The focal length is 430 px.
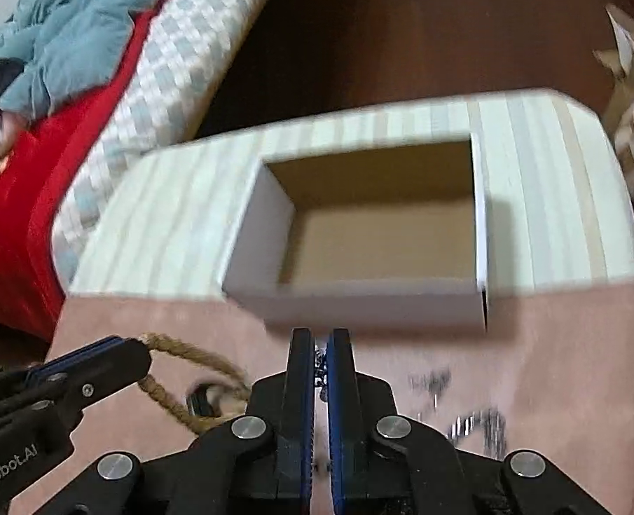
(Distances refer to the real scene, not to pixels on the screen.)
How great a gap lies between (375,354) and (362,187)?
0.465ft

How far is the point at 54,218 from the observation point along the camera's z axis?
52.3 centimetres

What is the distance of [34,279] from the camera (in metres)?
0.553

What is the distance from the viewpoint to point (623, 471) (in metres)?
0.198

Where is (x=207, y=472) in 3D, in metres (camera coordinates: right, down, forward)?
(-0.019, 0.038, 0.067)

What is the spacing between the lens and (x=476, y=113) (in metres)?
0.383

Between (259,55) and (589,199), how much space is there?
1.479 m

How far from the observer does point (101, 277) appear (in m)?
0.476

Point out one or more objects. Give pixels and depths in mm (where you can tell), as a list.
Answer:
- thin silver chain (321, 371)
- bead string (494, 424)
- pink cloth (568, 371): 247 mm
- open white cardboard box (253, 238): 352 mm

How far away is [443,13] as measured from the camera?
124.8 cm

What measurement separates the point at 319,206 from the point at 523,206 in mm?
181

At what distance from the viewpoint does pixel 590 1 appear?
103.3 cm

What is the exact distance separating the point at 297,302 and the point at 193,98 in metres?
0.536

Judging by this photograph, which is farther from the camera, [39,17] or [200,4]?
[39,17]

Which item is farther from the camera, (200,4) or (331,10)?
(331,10)

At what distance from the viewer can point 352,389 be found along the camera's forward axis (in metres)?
0.095

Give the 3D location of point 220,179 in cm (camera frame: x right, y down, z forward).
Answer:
(-11.1, -8.9, 47.9)

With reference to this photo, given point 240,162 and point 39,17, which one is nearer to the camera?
point 240,162
